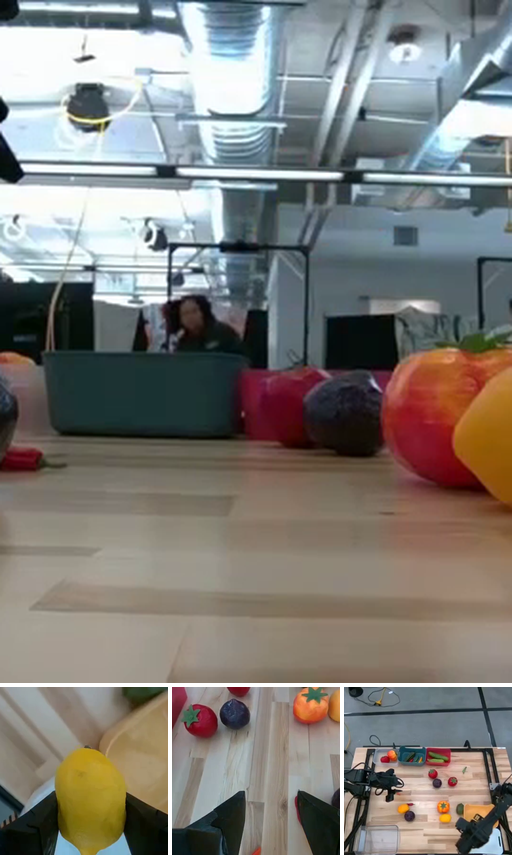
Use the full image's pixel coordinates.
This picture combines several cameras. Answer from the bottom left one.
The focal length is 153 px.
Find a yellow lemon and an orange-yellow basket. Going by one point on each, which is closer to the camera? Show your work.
Yellow lemon: pixel (90, 796), depth ≈ 8.4 cm
Orange-yellow basket: pixel (156, 767), depth ≈ 26.5 cm
Compare the depths: 8.4 < 26.5
Closer: yellow lemon
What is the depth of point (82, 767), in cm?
8.8
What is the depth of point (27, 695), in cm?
20.7
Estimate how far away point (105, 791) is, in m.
0.084
